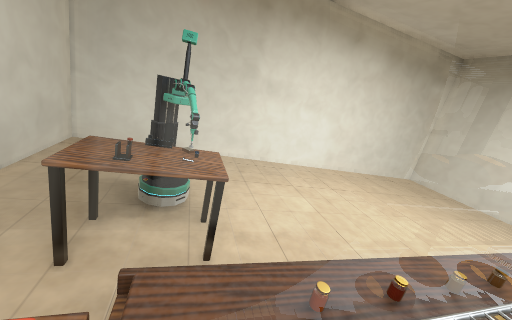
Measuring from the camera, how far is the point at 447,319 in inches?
8.06

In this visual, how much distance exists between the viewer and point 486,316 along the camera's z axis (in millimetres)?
221
